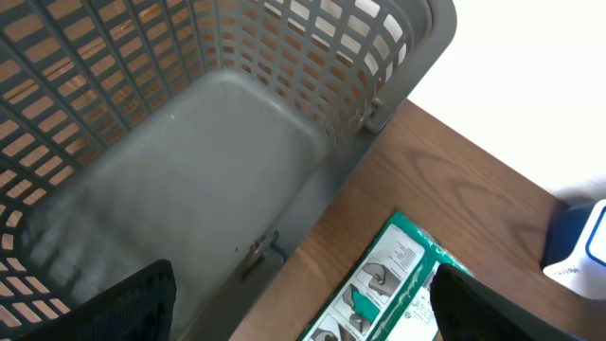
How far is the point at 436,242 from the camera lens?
456 mm

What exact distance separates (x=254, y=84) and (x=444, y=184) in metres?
0.35

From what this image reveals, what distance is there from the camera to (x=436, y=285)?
9.3 centimetres

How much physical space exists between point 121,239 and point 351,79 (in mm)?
342

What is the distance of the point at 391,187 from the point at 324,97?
0.18 m

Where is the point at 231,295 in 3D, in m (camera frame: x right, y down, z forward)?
(-0.033, 0.055, 0.136)

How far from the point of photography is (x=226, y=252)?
1.304 ft

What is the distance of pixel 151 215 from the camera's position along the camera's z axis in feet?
1.31

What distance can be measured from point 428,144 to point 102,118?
0.48 meters

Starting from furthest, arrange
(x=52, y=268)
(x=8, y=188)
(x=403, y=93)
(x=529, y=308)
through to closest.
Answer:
1. (x=529, y=308)
2. (x=52, y=268)
3. (x=8, y=188)
4. (x=403, y=93)

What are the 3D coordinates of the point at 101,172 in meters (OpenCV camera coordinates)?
(-0.270, 0.003, 0.405)

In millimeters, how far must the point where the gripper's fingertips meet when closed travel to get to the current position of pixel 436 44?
198

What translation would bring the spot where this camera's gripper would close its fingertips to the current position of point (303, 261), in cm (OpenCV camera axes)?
(-0.2, 8.9, 32.0)

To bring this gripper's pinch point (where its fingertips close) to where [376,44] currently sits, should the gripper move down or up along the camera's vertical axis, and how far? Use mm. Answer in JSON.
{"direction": "up", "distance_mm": 158}

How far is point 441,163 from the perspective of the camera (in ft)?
1.70

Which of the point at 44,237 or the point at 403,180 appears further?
the point at 403,180

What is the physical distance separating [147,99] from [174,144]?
6.9 centimetres

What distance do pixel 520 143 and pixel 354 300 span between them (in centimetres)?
37.2

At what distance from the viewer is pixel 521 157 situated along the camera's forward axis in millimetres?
514

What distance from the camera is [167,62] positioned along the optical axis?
0.40m

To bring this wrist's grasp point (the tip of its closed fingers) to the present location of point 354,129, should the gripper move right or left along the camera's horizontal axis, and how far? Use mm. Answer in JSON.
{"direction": "right", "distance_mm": 31}

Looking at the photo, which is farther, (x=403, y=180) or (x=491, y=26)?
(x=403, y=180)

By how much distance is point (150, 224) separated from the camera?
0.39 metres

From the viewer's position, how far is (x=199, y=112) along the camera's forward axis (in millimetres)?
462

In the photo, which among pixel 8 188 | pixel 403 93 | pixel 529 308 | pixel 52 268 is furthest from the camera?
pixel 529 308

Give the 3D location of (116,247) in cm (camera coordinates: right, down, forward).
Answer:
(-23.3, 9.5, 37.7)

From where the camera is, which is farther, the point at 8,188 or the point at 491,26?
the point at 491,26
